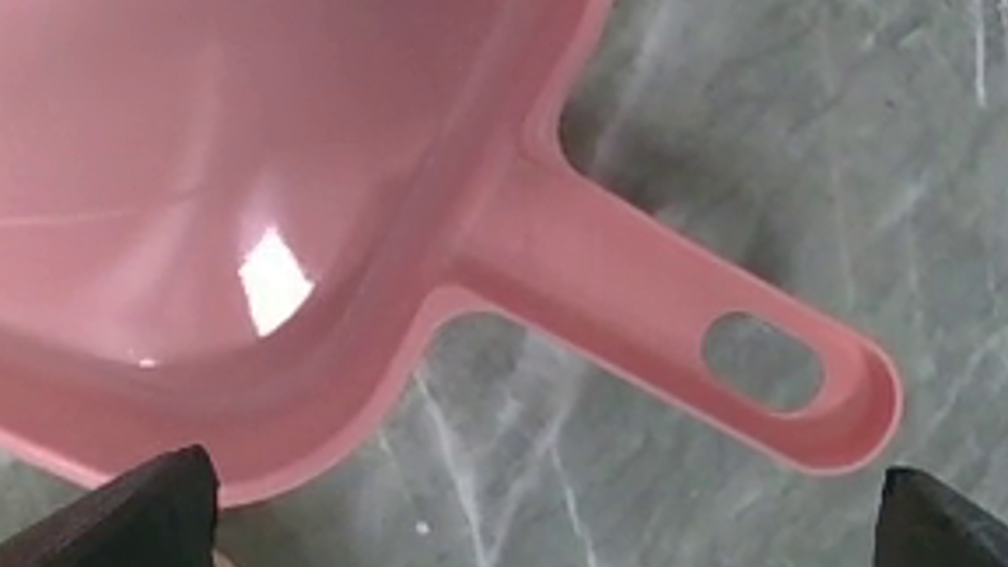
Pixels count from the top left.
- Not the length, the width: how wide is the thin pink handle @ (568, 260)?
- About 2.6 centimetres
- i need the depth for the dustpan
- About 22.7 centimetres
- What would the thin pink handle @ (568, 260) measure tip to tip?
- About 8.0 centimetres
- Measure how far the dustpan @ (131, 22) and the thin pink handle @ (568, 260) are from each other.
- About 8.3 centimetres
- How far from the camera would you say the thin pink handle @ (568, 260) is?
- About 22.9 centimetres
